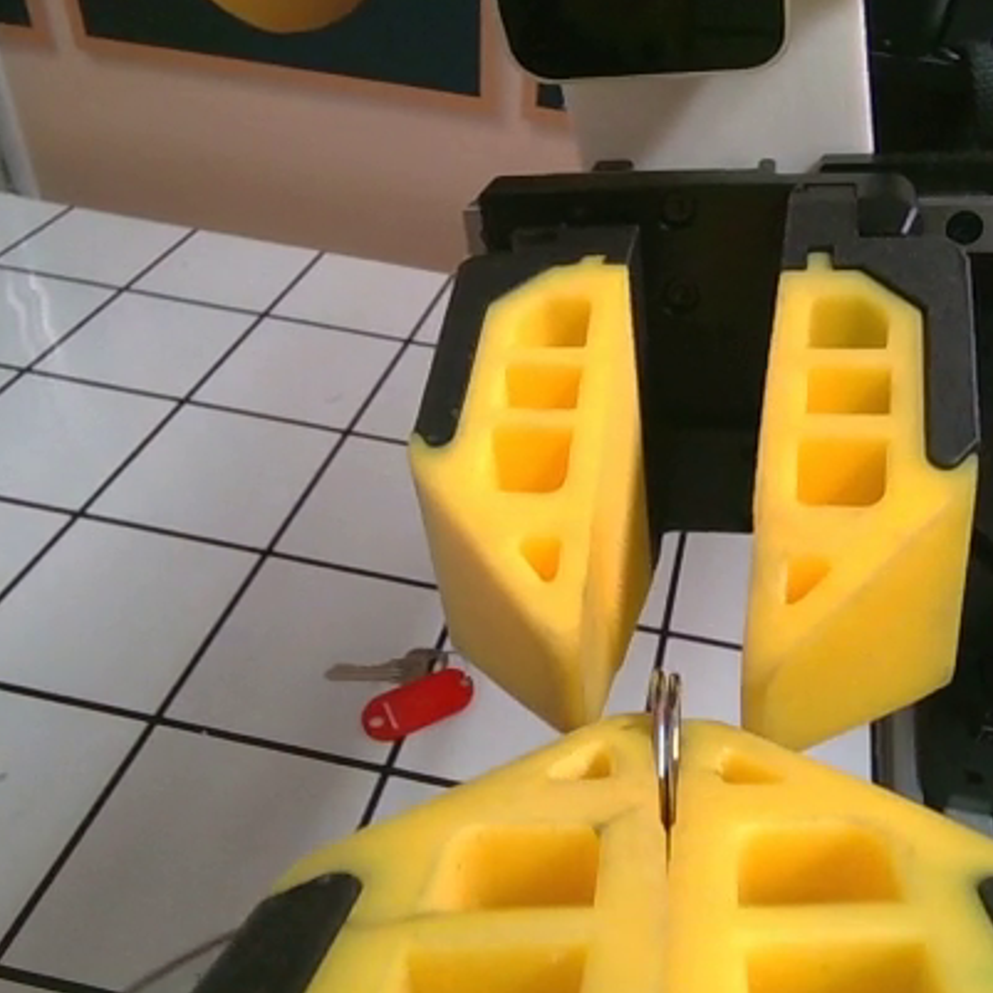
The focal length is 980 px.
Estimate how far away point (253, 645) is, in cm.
43.8
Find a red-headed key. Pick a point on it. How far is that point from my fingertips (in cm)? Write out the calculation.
Where the fingertips would meet: pixel (658, 770), depth ≈ 9.4 cm
Red-headed key: pixel (437, 694), depth ≈ 42.2 cm
Forward = object depth - fingertip depth = 42.2 - 9.4 = 32.8 cm
Right of the fingertips ≈ -9.1 cm
Down from the fingertips ≈ 8.7 cm
Distance = √(forward² + right² + down²) = √(32.8² + (-9.1)² + 8.7²) = 35.1 cm
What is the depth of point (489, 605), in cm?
11.6
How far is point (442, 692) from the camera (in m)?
0.424
